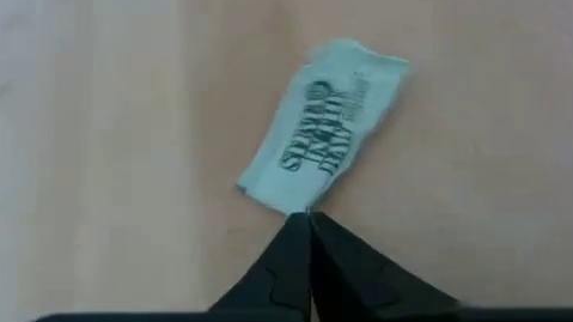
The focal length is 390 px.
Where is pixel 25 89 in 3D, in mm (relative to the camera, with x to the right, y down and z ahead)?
(-128, -35, 183)

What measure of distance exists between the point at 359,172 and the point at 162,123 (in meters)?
0.08

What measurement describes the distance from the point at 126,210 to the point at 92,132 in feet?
0.14

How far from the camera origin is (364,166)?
11.8cm

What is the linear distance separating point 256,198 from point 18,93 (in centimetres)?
14.4

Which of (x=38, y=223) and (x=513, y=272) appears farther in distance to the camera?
(x=38, y=223)

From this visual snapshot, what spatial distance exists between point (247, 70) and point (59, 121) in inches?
3.49

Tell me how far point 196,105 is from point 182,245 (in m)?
0.05

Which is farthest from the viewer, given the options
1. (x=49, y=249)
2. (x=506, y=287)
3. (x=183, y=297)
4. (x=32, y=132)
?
(x=32, y=132)

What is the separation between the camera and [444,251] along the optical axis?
0.336 feet

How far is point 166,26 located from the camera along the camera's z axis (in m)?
0.17

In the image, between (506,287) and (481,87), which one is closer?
(506,287)

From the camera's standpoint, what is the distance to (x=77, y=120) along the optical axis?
16.2 centimetres

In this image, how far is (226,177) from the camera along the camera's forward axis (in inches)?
5.10

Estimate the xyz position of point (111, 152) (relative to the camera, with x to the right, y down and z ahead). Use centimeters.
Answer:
(-6.9, -0.3, 14.9)

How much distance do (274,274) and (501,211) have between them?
67mm

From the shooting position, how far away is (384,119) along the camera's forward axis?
0.12m

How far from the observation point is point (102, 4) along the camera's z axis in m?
0.19

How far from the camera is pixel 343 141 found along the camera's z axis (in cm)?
11.7

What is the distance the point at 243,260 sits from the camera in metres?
0.12

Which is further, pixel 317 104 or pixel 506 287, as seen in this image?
pixel 317 104

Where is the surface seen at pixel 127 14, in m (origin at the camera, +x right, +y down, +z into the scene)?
(-0.077, -0.071, 0.183)

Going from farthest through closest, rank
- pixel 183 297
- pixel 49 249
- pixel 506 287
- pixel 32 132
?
1. pixel 32 132
2. pixel 49 249
3. pixel 183 297
4. pixel 506 287
